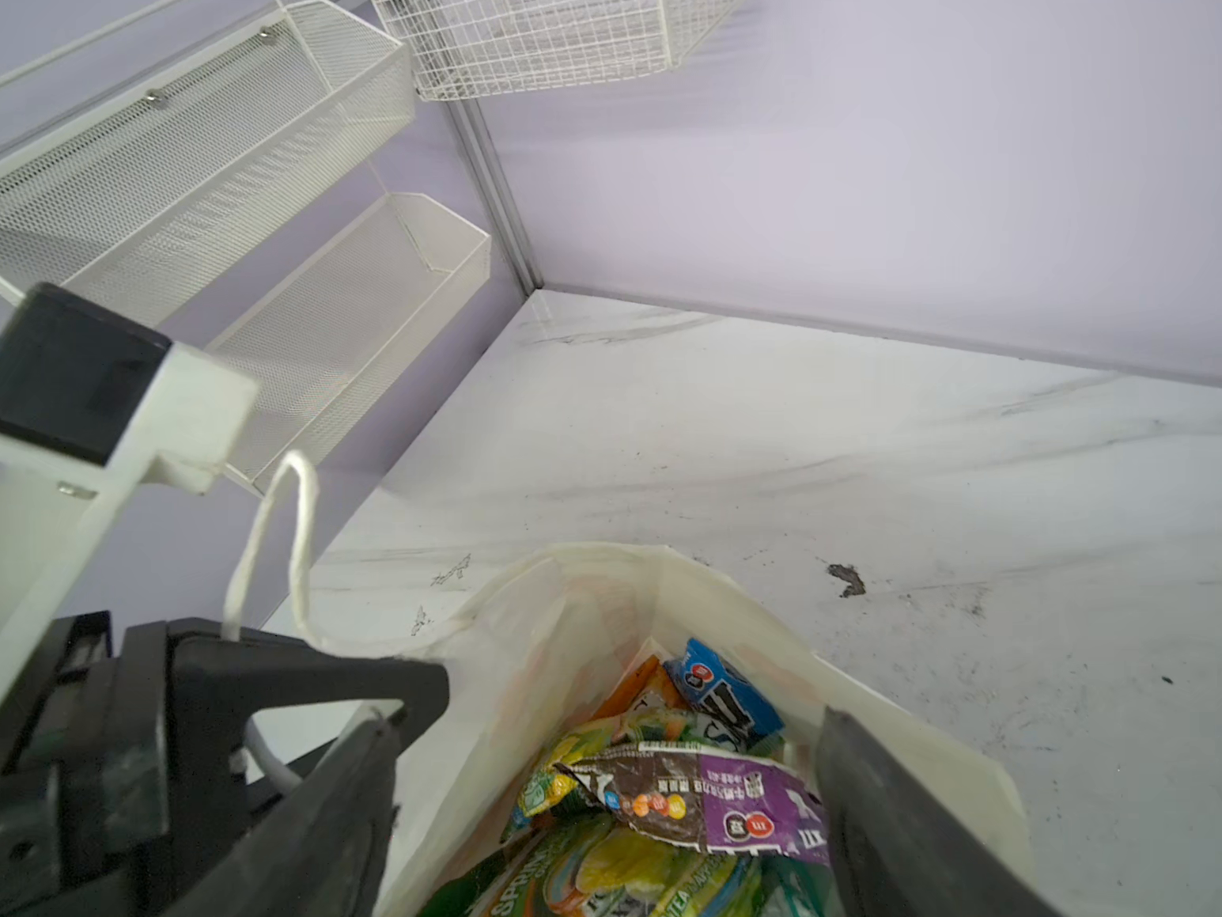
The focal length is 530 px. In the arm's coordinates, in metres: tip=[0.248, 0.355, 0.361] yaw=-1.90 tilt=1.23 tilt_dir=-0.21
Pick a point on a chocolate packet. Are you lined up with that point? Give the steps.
Chocolate packet: pixel (699, 797)
Going straight down, the gripper lands at: (724, 866)
Offset right in the image ≈ -0.005 m
Offset up in the image ≈ 0.021 m
Image right, in the arm's axes = (cos(yaw), sin(yaw)) = (cos(-1.90), sin(-1.90)) = (-0.323, -0.946)
Image up, in the arm's axes = (-sin(yaw), cos(yaw)) = (0.946, -0.323)
Move = offset right * image right + offset up * image up = -0.005 * (-0.323, -0.946) + 0.021 * (0.946, -0.323) = (0.021, -0.002) m
Goal = tip + move = (0.248, 0.355) + (0.021, -0.002) = (0.269, 0.353) m
Distance to move = sqrt(0.021^2 + (-0.002)^2) = 0.021 m
Lined up (within 0.02 m)? 0.021 >= 0.02, so no
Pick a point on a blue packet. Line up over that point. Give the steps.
Blue packet: pixel (715, 687)
Going straight down, the gripper lands at: (724, 866)
Offset right in the image ≈ 0.003 m
Offset up in the image ≈ 0.081 m
Image right, in the arm's axes = (cos(yaw), sin(yaw)) = (cos(-1.90), sin(-1.90)) = (-0.323, -0.946)
Image up, in the arm's axes = (-sin(yaw), cos(yaw)) = (0.946, -0.323)
Move = offset right * image right + offset up * image up = 0.003 * (-0.323, -0.946) + 0.081 * (0.946, -0.323) = (0.076, -0.029) m
Goal = tip + move = (0.248, 0.355) + (0.076, -0.029) = (0.324, 0.326) m
Distance to move = sqrt(0.076^2 + (-0.029)^2) = 0.081 m
Lined up to begin with (within 0.02 m)? 0.081 >= 0.02, so no
